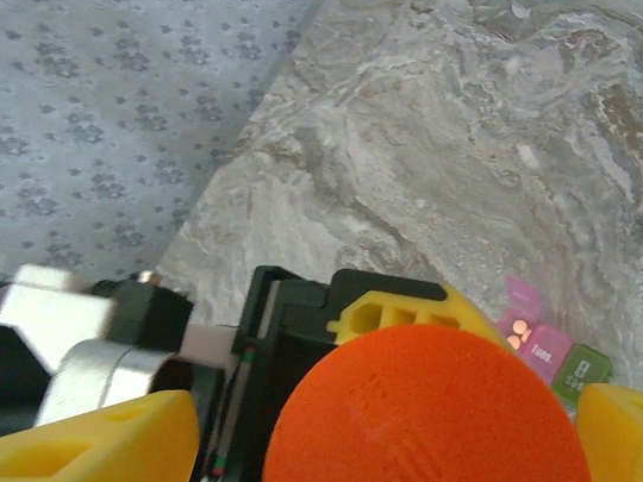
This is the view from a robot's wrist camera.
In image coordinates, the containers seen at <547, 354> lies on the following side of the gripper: right.
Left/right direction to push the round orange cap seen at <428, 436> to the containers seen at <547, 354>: right.
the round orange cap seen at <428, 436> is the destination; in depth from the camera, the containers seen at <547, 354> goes closer
